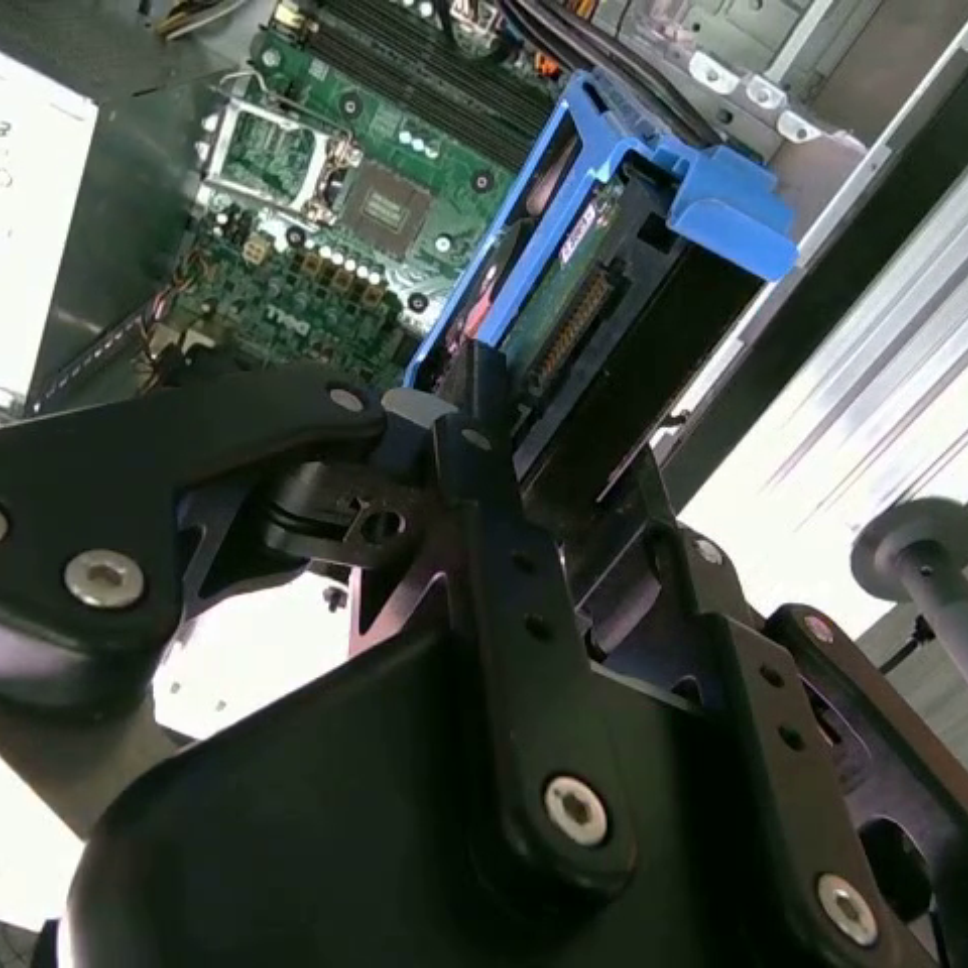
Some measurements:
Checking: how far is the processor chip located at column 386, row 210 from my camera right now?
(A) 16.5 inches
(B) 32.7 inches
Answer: (A)
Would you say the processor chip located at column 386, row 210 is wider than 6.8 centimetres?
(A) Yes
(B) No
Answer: (B)
